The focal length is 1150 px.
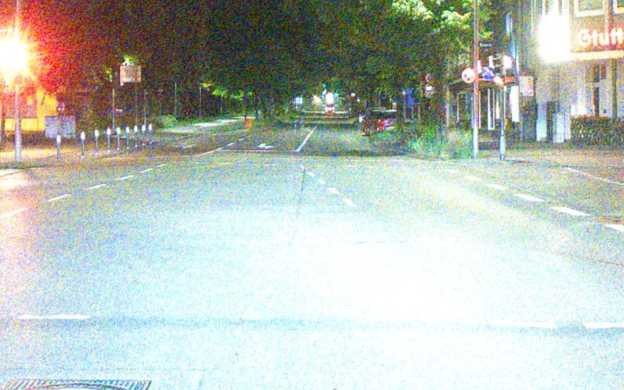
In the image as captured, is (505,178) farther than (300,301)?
Yes

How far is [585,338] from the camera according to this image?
8.00m

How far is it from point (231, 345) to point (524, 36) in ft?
149

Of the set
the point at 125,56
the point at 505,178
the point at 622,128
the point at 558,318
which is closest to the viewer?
the point at 558,318

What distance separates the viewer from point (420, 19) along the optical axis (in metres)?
38.9

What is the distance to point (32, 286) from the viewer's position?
994 centimetres

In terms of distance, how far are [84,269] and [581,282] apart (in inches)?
180

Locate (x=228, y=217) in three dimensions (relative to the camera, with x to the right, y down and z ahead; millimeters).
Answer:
(-1177, 296, 16386)

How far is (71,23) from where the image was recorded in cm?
5585

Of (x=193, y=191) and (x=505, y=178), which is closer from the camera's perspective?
(x=193, y=191)

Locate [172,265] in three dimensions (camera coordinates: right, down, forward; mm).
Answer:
(-1360, 650, 11322)

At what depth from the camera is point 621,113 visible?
4184 cm

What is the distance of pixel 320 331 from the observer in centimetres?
792

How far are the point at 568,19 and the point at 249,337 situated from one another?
34.7m

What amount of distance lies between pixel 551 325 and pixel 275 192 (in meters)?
13.4

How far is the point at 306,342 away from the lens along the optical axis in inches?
305

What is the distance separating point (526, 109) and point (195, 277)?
42256 mm

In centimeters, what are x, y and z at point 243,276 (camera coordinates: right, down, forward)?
(-62, 70, 1057)

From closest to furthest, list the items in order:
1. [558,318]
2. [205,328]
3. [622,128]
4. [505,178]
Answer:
[205,328] → [558,318] → [505,178] → [622,128]

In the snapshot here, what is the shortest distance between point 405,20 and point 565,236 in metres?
26.6

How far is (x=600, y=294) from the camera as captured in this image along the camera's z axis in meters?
9.79

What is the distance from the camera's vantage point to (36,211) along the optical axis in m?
16.7

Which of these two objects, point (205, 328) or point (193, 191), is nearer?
point (205, 328)
